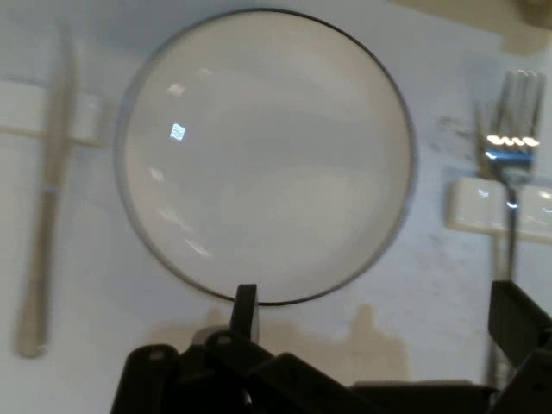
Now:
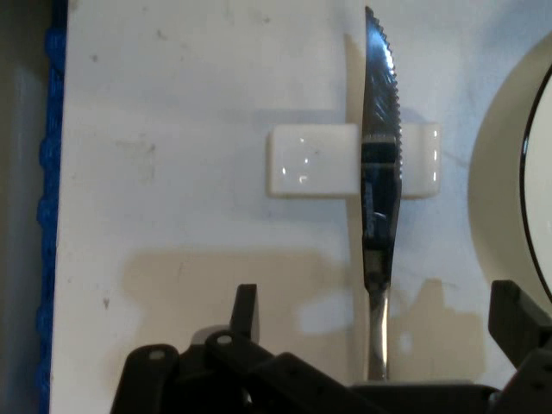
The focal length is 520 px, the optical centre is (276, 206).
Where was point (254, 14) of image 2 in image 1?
[16, 16]
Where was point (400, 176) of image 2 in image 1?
[70, 125]
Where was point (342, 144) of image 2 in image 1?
[39, 100]
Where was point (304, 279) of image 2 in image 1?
[8, 189]
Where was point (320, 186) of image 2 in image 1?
[20, 124]
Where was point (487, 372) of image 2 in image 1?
[112, 268]
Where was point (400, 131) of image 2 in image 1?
[77, 98]
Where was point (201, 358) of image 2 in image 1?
on the gripper
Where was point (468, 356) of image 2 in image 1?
[103, 256]
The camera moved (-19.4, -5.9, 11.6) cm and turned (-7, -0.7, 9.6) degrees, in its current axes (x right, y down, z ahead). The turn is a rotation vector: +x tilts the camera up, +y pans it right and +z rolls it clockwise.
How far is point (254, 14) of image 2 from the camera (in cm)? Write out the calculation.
Same point in image 1: (16, 16)
Lens distortion: small
Without the rotation = (16, 16) rotated by (7, 0.7, -9.6) degrees = (-23, -9)
Disparity in x = -23 - 254 = -277 px
Pixels from centre = -23 - 276 = -299 px
Depth = (focal length × move right - pixels from centre × move ahead) / disparity = (520 × (-19.4) - (-299) × 11.6) / (-277) = (-10088 - (-3468.4)) / (-277) = -6619.6 / (-277) = 23.9 cm
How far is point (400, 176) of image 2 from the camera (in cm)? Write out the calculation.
Same point in image 1: (70, 125)
Lens distortion: small
Without the rotation = (70, 125) rotated by (7, 0.7, -9.6) degrees = (57, 95)
Disparity in x = 57 - 400 = -343 px
Pixels from centre = 57 - 276 = -219 px
Depth = (focal length × move right - pixels from centre × move ahead) / disparity = (520 × (-19.4) - (-219) × 11.6) / (-343) = (-10088 - (-2540.4)) / (-343) = -7547.6 / (-343) = 22.0 cm
